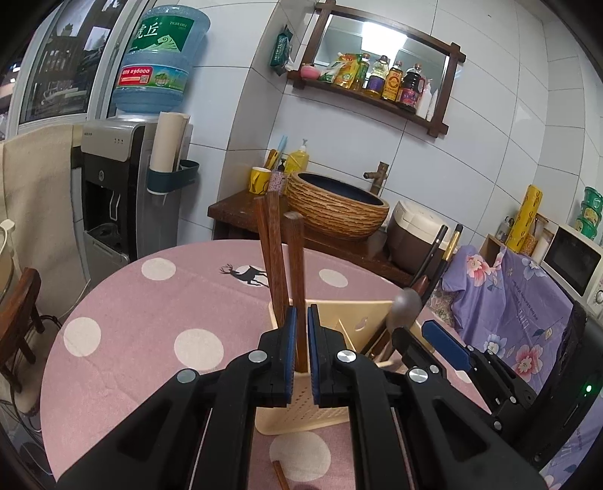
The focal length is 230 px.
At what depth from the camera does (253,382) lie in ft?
0.22

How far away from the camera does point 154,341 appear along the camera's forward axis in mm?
250

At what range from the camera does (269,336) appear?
0.305 ft

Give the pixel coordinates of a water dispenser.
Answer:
(124, 181)

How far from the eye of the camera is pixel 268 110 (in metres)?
0.85

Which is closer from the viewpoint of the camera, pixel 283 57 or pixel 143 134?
pixel 143 134

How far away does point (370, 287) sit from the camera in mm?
544

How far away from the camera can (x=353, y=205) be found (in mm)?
660

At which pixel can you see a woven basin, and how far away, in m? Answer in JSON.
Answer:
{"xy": [335, 207], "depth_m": 0.669}

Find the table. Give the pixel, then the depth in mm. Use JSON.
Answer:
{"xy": [150, 308], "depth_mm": 293}

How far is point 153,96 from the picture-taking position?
1.487ft

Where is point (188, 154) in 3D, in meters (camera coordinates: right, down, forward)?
(-0.406, -0.353, 0.702)

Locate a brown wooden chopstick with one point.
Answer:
[295, 264]

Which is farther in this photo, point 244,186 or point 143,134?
point 244,186

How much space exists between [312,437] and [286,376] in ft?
0.71

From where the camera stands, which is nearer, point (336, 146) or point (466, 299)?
point (466, 299)

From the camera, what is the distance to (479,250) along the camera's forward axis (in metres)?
1.03

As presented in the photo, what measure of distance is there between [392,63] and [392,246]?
32.84 inches

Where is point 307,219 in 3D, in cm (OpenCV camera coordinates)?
(1.7, -10.8, 73.3)

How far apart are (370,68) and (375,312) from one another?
3.443 ft

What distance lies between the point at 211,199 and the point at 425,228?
0.71 m
